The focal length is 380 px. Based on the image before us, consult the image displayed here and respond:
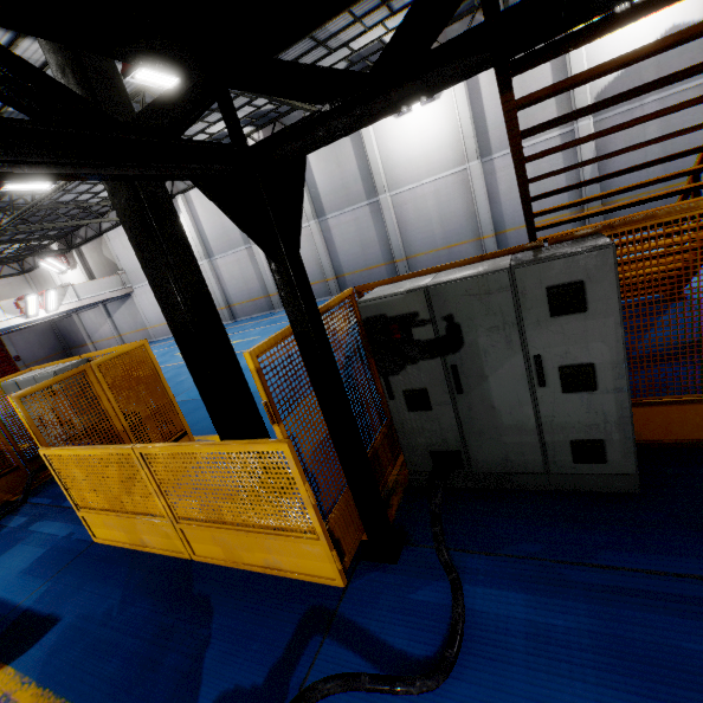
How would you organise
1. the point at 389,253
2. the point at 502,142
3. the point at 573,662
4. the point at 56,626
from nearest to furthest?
the point at 573,662 < the point at 56,626 < the point at 502,142 < the point at 389,253

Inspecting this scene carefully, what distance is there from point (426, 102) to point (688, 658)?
1798 cm

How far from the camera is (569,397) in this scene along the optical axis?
10.6ft

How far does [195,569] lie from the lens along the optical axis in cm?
408

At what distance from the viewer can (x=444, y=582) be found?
121 inches

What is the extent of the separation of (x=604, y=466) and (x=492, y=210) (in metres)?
15.2

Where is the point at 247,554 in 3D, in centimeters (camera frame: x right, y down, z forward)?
(-104, 203, 378)

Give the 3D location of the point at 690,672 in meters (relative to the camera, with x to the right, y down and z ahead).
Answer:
(1.90, 1.80, 2.14)

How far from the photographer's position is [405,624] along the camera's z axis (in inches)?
113

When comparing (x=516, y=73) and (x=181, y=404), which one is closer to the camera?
(x=516, y=73)

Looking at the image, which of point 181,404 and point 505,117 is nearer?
point 505,117

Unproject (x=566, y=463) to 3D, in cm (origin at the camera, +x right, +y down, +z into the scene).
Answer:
(196, 102, 346)

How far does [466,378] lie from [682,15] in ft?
55.1

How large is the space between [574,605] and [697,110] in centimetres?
1734

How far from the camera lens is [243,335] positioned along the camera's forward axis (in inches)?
710

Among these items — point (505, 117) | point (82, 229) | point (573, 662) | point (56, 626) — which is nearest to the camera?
point (573, 662)

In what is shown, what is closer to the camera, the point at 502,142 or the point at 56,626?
the point at 56,626

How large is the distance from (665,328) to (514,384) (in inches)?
176

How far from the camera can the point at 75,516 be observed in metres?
6.03

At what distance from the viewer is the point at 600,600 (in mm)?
2618

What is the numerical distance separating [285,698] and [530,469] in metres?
2.71

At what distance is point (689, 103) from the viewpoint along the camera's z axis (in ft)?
10.0

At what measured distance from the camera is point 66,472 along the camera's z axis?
474 centimetres
